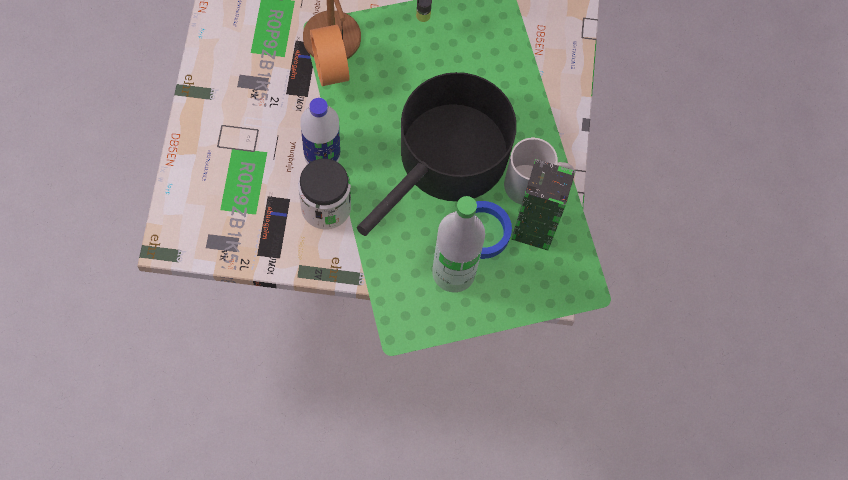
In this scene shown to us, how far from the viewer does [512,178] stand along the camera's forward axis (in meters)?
2.161

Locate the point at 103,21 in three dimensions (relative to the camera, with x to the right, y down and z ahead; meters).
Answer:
(-0.785, -0.535, 3.059)

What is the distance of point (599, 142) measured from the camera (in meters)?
2.999

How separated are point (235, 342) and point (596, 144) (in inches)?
38.36

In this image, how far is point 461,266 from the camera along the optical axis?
2.038 meters

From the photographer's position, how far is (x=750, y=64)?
3.094 meters

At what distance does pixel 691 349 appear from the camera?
2822 millimetres

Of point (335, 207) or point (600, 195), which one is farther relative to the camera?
point (600, 195)

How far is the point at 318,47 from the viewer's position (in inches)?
84.83

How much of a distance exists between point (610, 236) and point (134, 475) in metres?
1.195

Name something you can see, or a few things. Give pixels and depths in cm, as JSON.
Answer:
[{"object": "jar", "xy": [325, 194], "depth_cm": 208.7}, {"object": "box", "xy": [543, 204], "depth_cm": 202.5}]

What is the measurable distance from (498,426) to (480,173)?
0.814 metres

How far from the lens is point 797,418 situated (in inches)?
109.25

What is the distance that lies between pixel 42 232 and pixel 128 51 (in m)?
0.499

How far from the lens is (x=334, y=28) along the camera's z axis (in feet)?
7.144

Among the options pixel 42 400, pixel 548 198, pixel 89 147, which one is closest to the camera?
pixel 548 198

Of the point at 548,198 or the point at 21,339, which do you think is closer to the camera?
the point at 548,198

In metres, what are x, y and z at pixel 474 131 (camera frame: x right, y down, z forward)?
(0.092, -0.197, 2.269)
